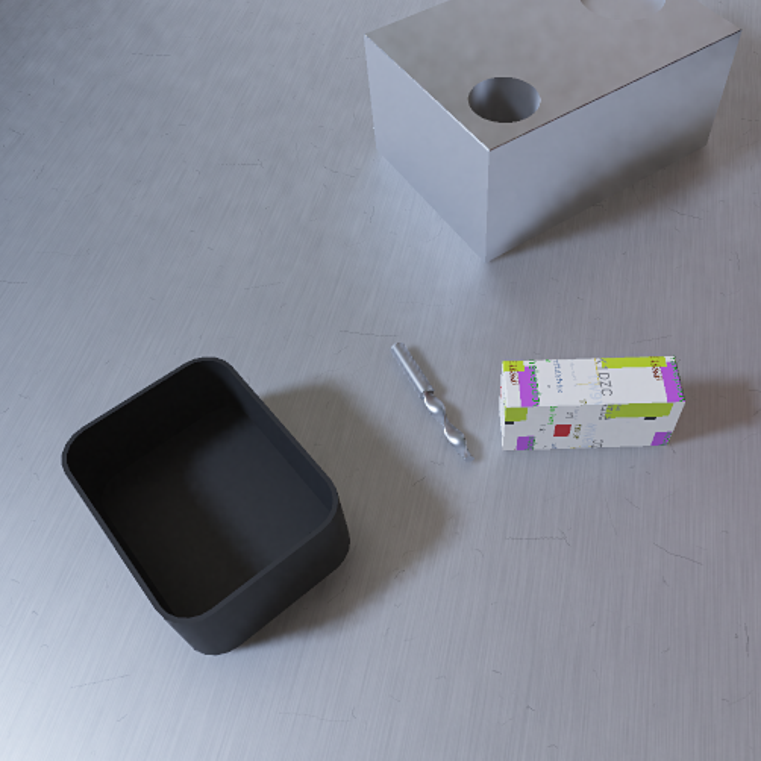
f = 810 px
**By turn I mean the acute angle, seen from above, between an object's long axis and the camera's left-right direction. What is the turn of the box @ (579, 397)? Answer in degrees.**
1°

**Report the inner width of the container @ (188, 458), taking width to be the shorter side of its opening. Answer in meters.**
0.07 m

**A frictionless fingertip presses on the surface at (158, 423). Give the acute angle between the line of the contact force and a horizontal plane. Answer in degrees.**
0°

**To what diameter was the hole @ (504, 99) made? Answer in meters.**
0.03 m

